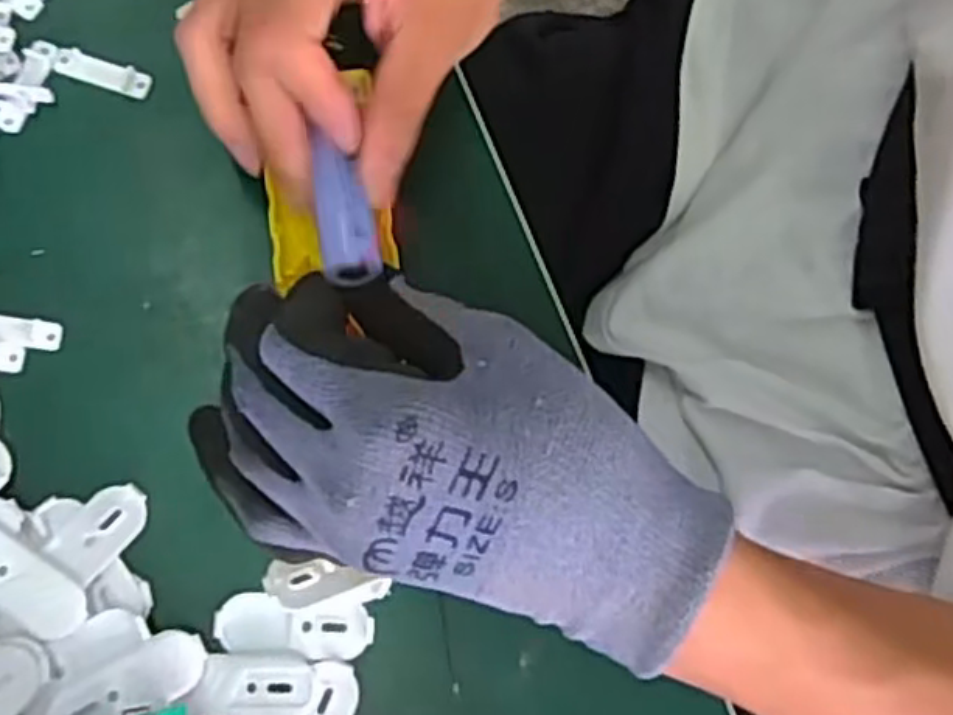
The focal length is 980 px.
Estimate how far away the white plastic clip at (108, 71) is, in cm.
36.6
